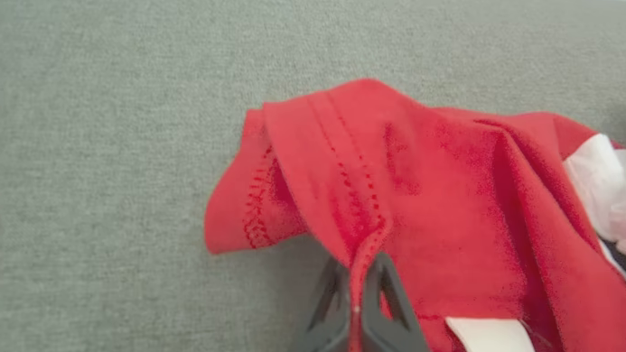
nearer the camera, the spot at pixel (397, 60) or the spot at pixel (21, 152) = spot at pixel (21, 152)
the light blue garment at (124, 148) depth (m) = no light blue garment in this image
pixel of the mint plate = mint plate not found
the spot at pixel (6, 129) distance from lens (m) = 0.163
